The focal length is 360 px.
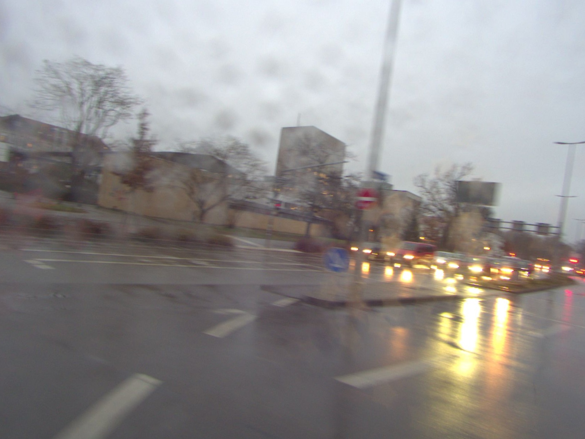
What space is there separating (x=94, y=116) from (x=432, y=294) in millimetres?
45610

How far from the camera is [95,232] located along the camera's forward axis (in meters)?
17.5

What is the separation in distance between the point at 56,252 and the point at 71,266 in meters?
2.22

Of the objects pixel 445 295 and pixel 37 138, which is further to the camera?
pixel 37 138

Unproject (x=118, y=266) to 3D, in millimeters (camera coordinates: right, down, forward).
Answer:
(-4670, 1213, 9702)

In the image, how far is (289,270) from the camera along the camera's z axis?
8.73 m

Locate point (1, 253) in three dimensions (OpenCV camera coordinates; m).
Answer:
(-7.15, 0.81, 8.94)

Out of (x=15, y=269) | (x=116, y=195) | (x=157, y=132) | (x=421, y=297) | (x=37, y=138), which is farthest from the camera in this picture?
(x=37, y=138)

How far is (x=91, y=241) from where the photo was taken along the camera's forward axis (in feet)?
56.9

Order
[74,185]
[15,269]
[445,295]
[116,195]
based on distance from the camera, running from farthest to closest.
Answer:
[74,185]
[116,195]
[445,295]
[15,269]

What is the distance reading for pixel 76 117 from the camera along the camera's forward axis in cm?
4594

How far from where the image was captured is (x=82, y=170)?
148ft

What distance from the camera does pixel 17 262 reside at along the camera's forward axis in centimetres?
805

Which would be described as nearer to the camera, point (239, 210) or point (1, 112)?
point (239, 210)

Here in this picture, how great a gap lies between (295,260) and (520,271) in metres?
16.4

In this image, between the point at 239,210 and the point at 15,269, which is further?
the point at 239,210

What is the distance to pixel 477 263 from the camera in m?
23.0

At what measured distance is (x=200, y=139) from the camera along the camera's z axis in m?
29.7

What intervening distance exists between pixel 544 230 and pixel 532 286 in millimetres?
40702

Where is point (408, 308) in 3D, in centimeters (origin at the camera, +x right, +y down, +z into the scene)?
(290, 215, 894)

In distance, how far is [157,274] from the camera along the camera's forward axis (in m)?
9.08

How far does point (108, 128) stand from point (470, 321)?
162ft

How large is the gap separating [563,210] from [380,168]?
104 ft
